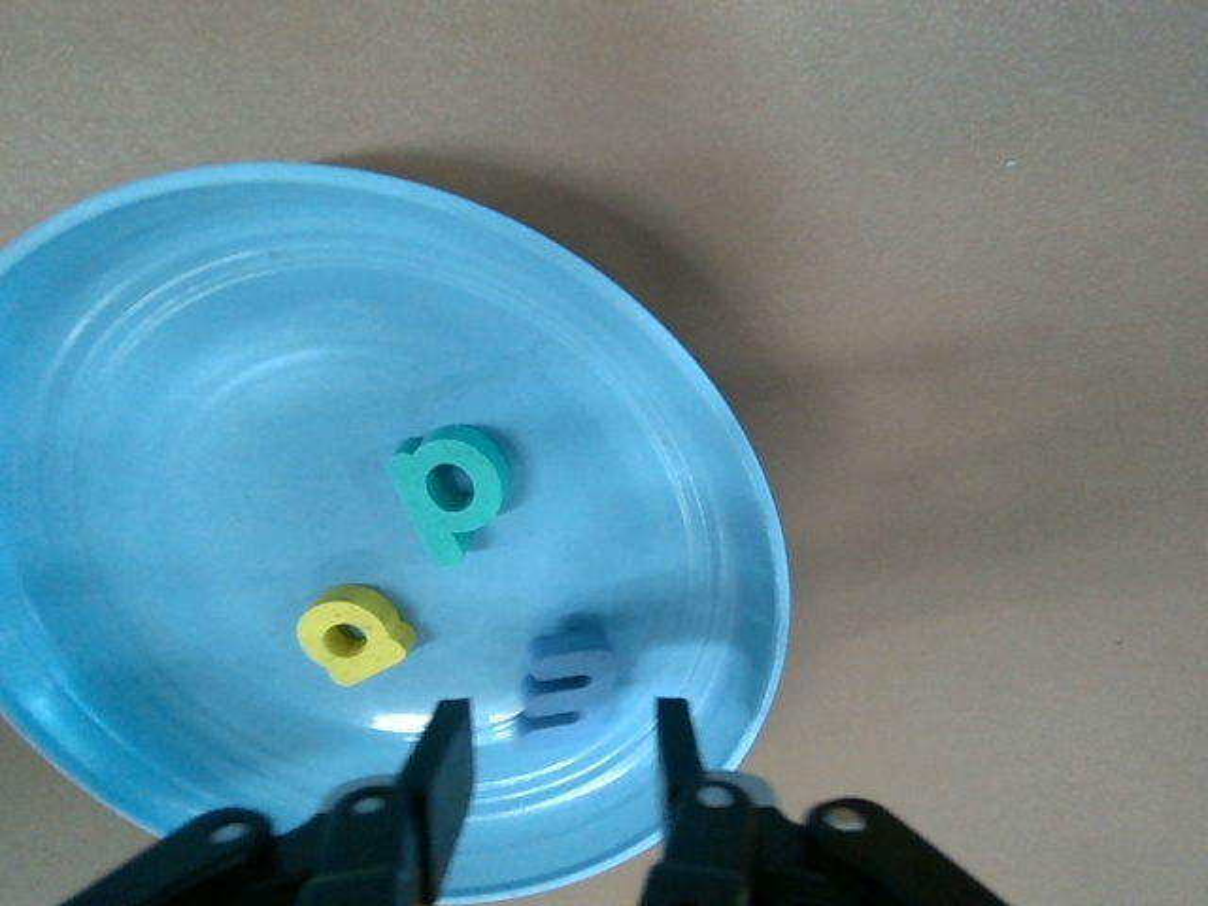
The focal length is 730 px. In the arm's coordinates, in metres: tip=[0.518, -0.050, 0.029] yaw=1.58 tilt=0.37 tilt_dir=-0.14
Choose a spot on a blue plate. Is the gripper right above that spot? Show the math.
Blue plate: at (229, 338)
Spot straight below the gripper: (574, 664)
Gap right in the picture ≈ -0.072 m
Gap up in the picture ≈ 0.083 m
Picture right, in the arm's axes = (cos(yaw), sin(yaw)) = (cos(1.58), sin(1.58)) = (-0.009, 1.000)
Picture up, in the arm's axes = (-sin(yaw), cos(yaw)) = (-1.000, -0.009)
Move = gap right × picture right + gap up × picture up = -0.072 × (-0.009, 1.000) + 0.083 × (-1.000, -0.009) = (-0.082, -0.073) m
New position = tip + move = (0.518, -0.050) + (-0.082, -0.073) = (0.436, -0.123) m
Length of the move = √((-0.082)² + (-0.073)²) = 0.110 m
Lined up (within 0.02 m)? 0.110 ≥ 0.02, so no
